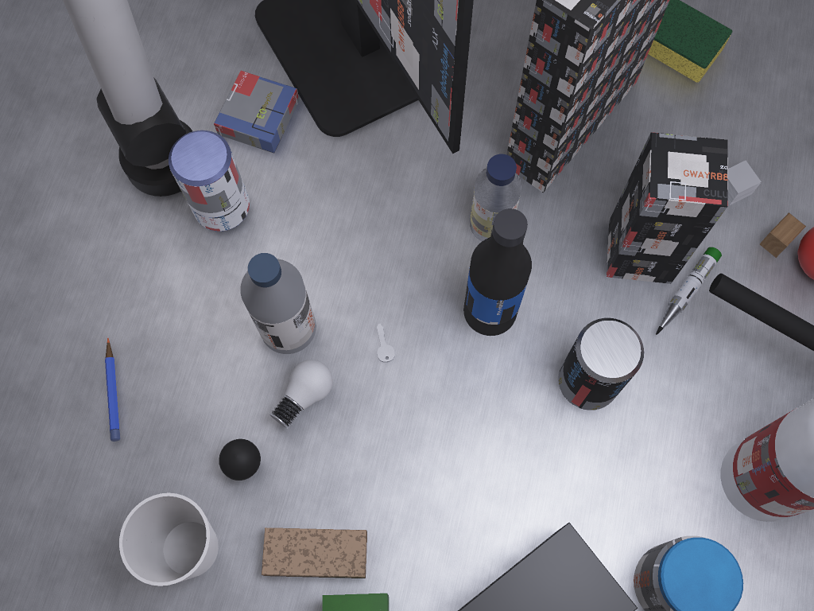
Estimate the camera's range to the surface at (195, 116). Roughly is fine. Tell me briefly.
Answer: From the lens, the surface at (195, 116) is about 112cm away.
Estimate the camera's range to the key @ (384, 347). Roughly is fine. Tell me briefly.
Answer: From the lens, the key @ (384, 347) is about 101cm away.
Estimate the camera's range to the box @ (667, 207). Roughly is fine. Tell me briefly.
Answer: From the lens, the box @ (667, 207) is about 87cm away.
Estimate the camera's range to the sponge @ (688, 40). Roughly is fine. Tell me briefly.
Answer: From the lens, the sponge @ (688, 40) is about 111cm away.
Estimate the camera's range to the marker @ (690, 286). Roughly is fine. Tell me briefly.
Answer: From the lens, the marker @ (690, 286) is about 102cm away.
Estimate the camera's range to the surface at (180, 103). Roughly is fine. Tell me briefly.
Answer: From the lens, the surface at (180, 103) is about 112cm away.
